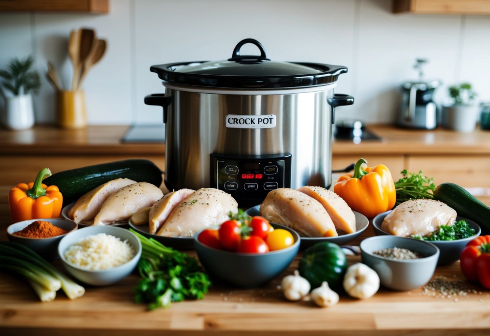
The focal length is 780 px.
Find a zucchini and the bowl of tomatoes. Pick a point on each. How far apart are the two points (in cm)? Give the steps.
Zucchini: pixel (101, 176), depth ≈ 142.0 cm
Bowl of tomatoes: pixel (246, 251), depth ≈ 106.5 cm
Gap in the image plane ≈ 28.0 cm
Depth gap = 142.0 - 106.5 = 35.5 cm
Total distance = √(gap in the image plane² + depth gap²) = √(28.0² + 35.5²) = 45.2 cm
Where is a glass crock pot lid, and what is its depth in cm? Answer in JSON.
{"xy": [248, 72], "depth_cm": 131.9}
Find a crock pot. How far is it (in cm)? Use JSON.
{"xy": [247, 124], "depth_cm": 131.9}
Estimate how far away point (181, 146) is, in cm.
137.4
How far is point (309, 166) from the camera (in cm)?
137.8
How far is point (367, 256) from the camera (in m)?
1.10
